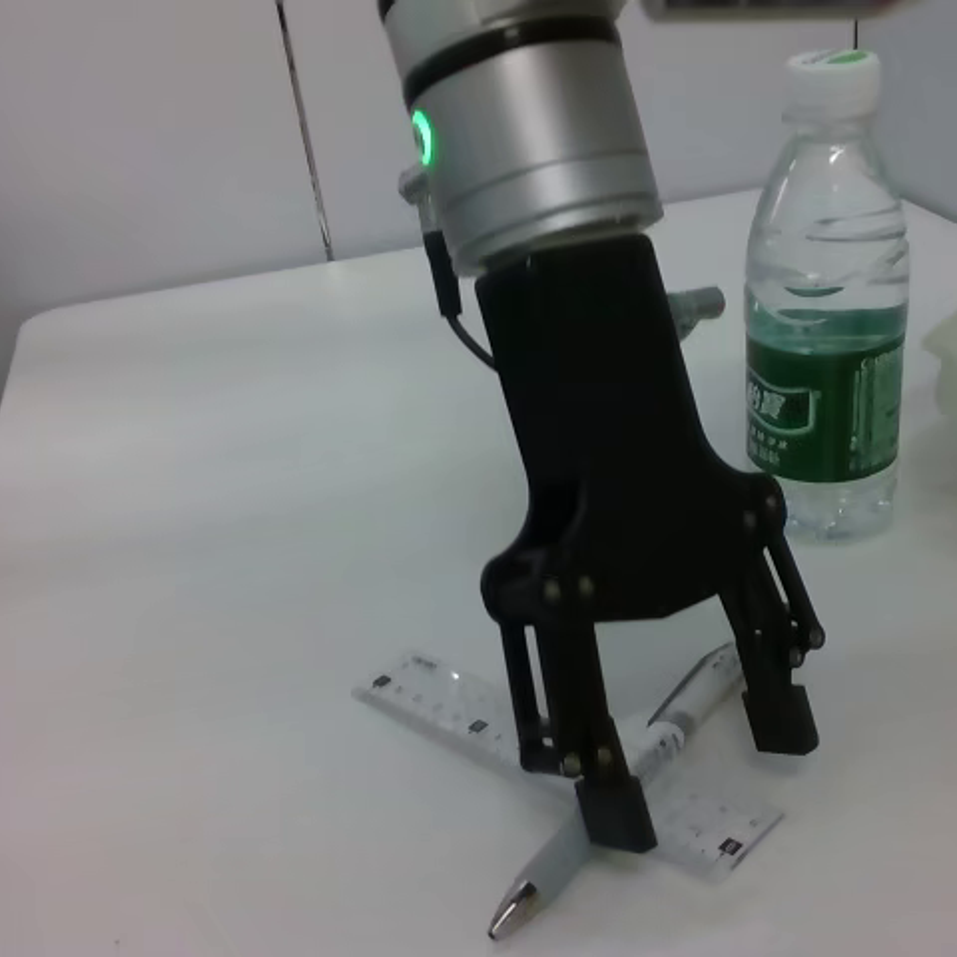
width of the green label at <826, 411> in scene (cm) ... 5.7
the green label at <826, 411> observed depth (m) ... 0.446
